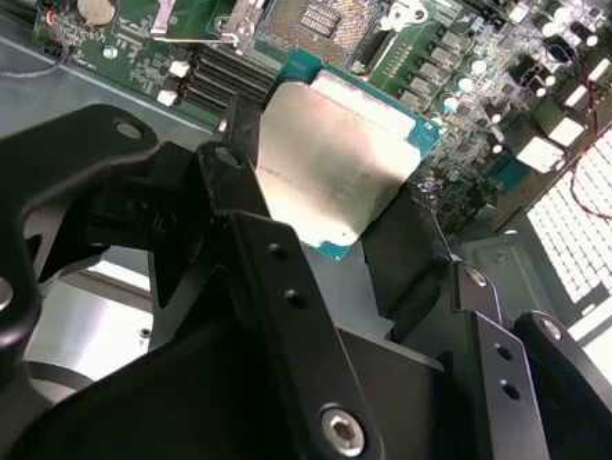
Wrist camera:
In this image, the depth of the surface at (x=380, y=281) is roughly 14.3 cm.
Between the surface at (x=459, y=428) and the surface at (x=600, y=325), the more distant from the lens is the surface at (x=600, y=325).
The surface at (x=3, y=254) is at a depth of 6.5 cm.
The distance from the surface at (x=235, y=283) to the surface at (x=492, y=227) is 30.3 cm.
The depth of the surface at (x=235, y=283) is 8.3 cm.
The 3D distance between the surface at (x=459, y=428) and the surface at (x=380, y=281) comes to 6.2 cm.
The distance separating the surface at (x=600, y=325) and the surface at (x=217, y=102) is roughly 23.6 cm.
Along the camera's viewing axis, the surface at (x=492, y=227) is 35.6 cm out.
